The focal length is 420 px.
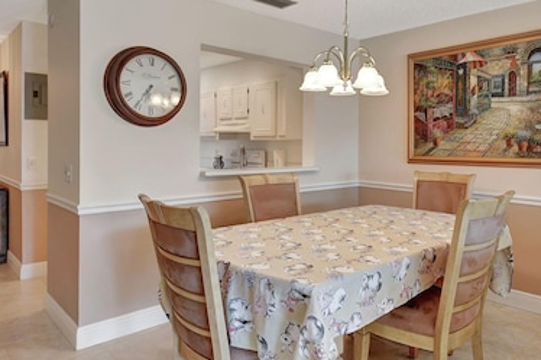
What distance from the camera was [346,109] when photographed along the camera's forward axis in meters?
4.18

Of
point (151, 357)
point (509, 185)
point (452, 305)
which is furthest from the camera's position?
point (509, 185)

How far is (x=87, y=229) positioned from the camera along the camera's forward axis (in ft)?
9.10

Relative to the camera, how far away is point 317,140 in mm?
3981

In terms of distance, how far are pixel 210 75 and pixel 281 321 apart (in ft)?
16.2

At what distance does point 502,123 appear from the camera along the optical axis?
3.10m

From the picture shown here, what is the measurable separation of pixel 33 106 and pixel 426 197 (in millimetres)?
3518

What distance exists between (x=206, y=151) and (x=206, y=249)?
14.5ft

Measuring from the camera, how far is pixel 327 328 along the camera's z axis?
1.49 metres

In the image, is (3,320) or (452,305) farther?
(3,320)

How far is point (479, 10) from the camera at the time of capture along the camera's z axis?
3.14 metres

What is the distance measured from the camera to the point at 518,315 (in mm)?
2980

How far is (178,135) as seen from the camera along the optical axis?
121 inches

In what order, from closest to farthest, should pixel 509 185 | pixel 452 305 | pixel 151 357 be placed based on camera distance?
pixel 452 305 → pixel 151 357 → pixel 509 185

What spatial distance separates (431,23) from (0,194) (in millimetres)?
4466

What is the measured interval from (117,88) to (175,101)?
0.40 m

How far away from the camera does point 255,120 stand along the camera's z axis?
16.7 ft

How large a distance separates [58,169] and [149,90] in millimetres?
839

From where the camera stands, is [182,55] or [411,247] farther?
[182,55]

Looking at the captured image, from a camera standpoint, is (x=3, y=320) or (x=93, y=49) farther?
(x=3, y=320)

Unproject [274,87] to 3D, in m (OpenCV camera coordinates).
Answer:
(0.06, -1.06, 4.75)

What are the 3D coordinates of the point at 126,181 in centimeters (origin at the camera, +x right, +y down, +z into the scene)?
(-93, 0, 289)

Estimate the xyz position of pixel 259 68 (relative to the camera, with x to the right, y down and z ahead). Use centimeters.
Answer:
(-11, -134, 497)
